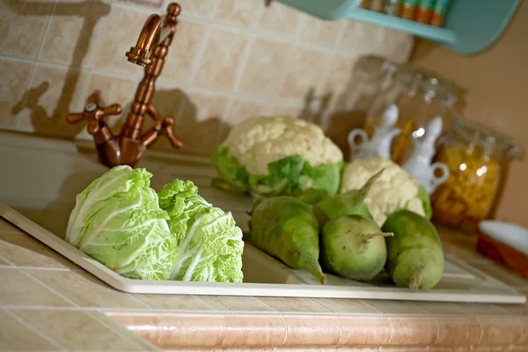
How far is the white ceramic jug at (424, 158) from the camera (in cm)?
247.8
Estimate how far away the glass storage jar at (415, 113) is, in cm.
253.3
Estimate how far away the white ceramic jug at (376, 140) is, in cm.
248.4
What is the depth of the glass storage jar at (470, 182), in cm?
251.0
